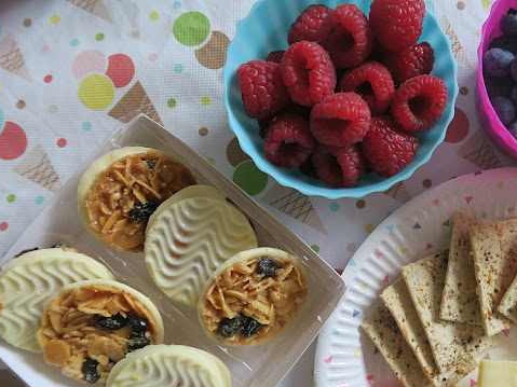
Operator: Find the true width of the seeded cracker @ (436, 328).
Options: 2 inches | 1 inch
Robot: 1 inch
Operator: Between the raspberry @ (308, 73) and the seeded cracker @ (436, 328), which is further from where the shot was taken?
Options: the raspberry | the seeded cracker
Robot: the seeded cracker
Operator: What length does the seeded cracker @ (436, 328) have?
Options: 1 inch | 3 inches | 2 inches
Robot: 2 inches
